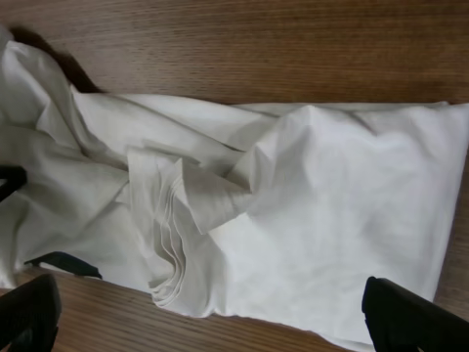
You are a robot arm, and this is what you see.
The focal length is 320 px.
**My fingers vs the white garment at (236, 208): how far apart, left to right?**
In the left-right direction, the white garment at (236, 208) is displaced from the claw by 1.2 cm right.

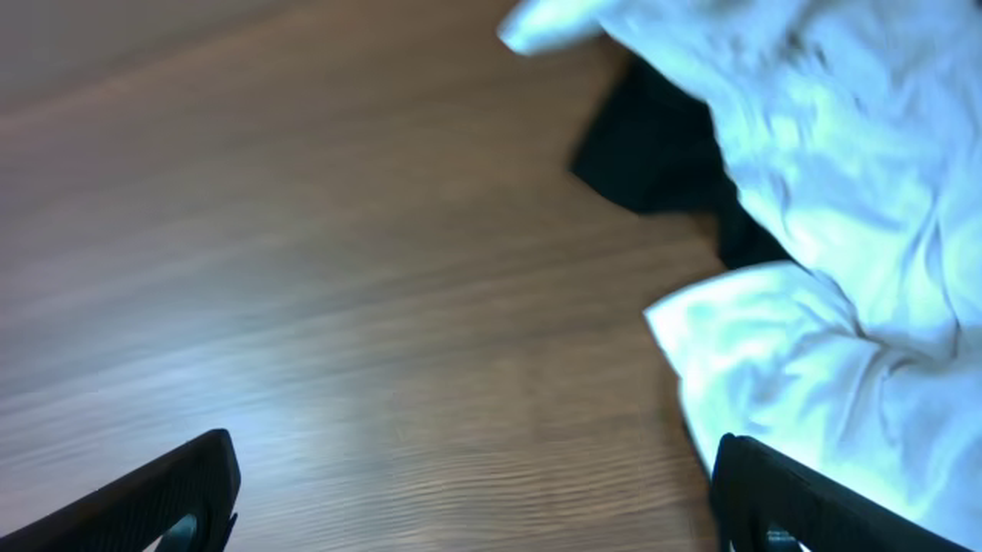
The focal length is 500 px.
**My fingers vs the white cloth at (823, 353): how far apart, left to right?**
In the left-right direction, the white cloth at (823, 353) is displaced from the claw by 16.6 cm right.

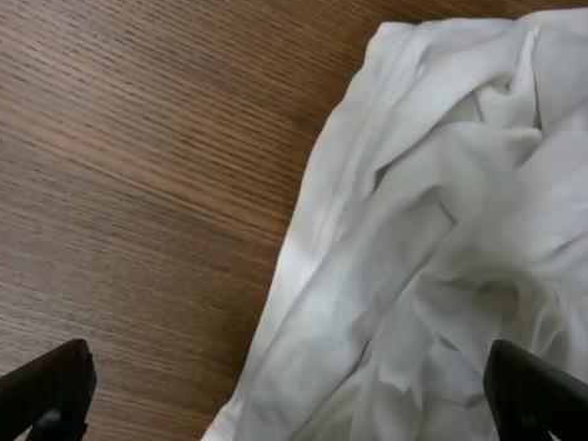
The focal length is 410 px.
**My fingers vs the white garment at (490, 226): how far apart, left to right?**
In the left-right direction, the white garment at (490, 226) is displaced from the claw by 8.0 cm right.

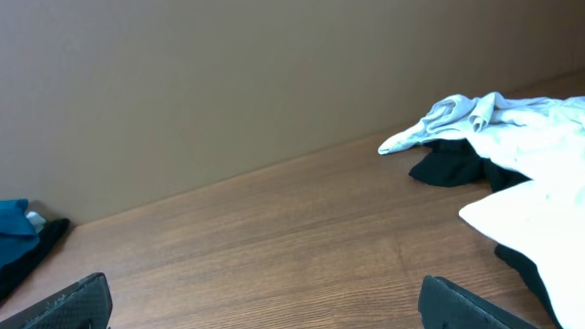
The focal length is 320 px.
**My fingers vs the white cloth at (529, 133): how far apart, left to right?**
In the left-right direction, the white cloth at (529, 133) is displaced from the claw by 30.0 cm right.

